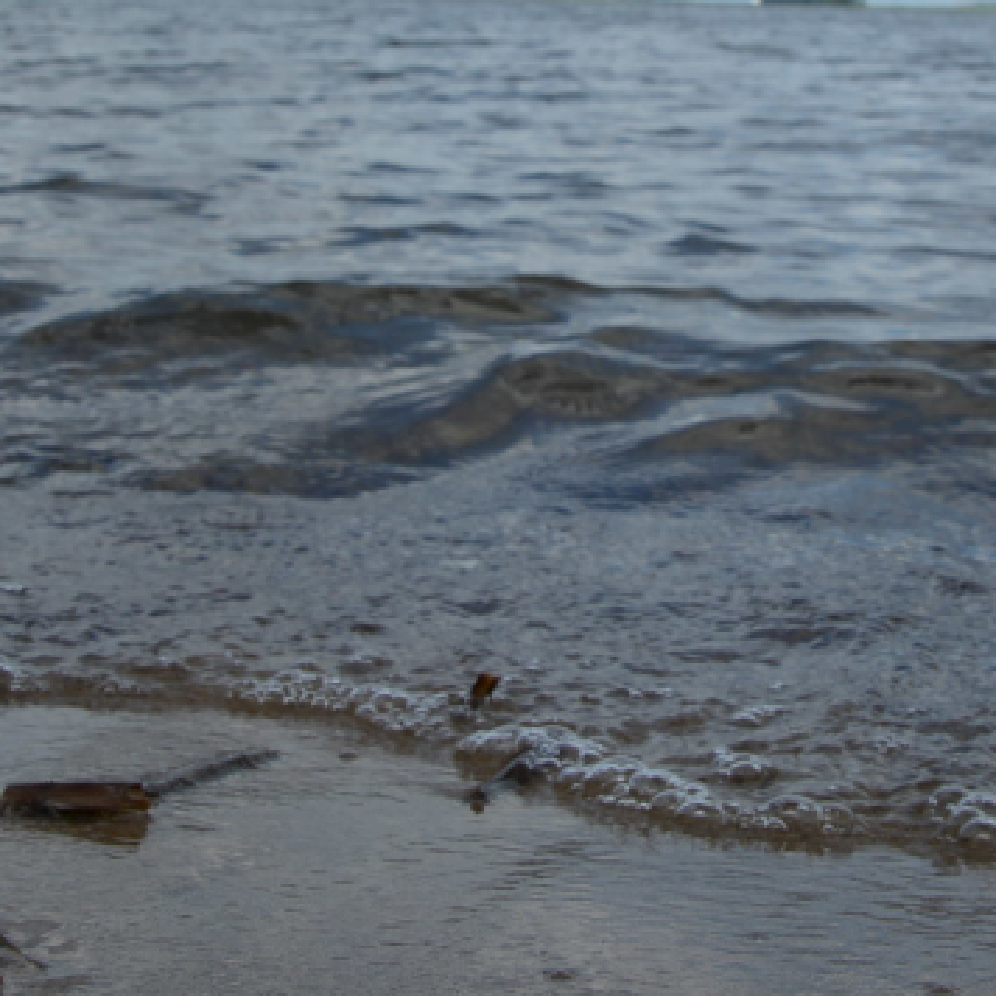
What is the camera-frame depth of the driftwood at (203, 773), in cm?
405.9
